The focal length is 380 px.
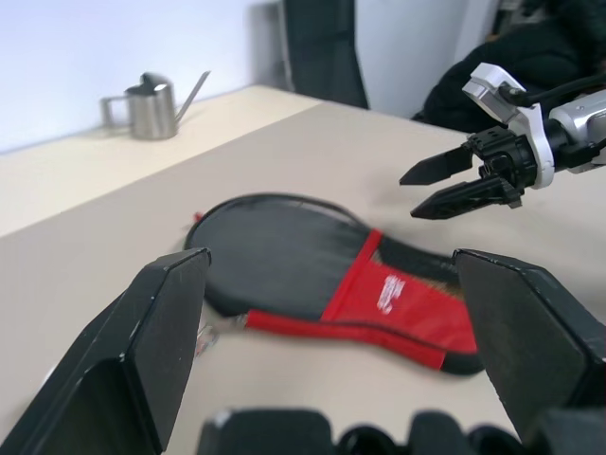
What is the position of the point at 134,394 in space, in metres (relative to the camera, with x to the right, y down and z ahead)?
(-0.027, 0.027, 0.061)

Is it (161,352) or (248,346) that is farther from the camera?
(248,346)

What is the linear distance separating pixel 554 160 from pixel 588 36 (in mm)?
955

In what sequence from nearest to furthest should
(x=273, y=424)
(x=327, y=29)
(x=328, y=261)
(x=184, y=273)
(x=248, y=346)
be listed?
(x=273, y=424)
(x=184, y=273)
(x=248, y=346)
(x=328, y=261)
(x=327, y=29)

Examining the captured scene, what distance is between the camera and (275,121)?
2.229 feet

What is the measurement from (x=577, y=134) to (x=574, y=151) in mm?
14

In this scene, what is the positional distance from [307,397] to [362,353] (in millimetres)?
53

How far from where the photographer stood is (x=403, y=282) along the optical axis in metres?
0.304

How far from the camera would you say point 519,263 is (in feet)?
0.272

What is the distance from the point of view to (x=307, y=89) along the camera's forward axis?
87.6 cm

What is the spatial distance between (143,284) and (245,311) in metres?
0.215

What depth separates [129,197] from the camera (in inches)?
16.90

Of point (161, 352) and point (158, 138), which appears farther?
point (158, 138)

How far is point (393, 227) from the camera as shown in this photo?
1.310 feet

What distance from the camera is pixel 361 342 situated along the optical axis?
273 mm

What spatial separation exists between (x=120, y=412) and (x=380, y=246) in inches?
12.47

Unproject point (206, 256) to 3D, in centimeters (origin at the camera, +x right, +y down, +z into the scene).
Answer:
(-2.6, 0.7, 10.3)

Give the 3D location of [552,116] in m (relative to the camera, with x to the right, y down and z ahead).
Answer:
(0.212, -0.097, 0.311)

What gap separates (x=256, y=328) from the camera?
0.278m

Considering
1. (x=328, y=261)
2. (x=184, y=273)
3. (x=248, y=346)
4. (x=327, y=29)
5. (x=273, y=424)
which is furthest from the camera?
(x=327, y=29)

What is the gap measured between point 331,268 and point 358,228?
0.069 meters

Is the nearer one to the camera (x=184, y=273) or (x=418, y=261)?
(x=184, y=273)

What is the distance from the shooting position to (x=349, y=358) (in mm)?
261
